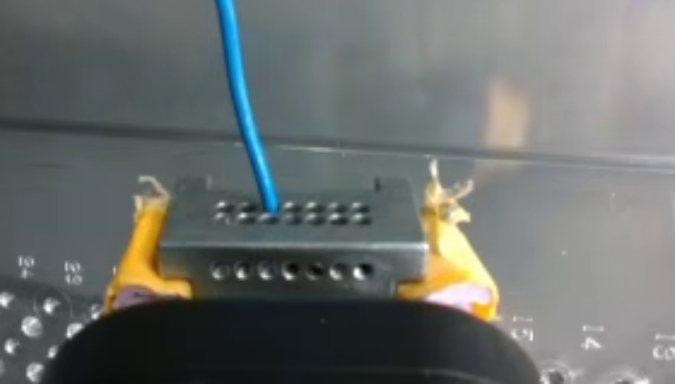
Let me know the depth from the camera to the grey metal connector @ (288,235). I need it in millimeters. ~117 mm
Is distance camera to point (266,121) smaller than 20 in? Yep
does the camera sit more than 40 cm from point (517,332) Nope
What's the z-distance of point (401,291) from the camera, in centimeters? ~12.0 cm
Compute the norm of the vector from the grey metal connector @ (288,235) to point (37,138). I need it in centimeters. ~17.0 cm
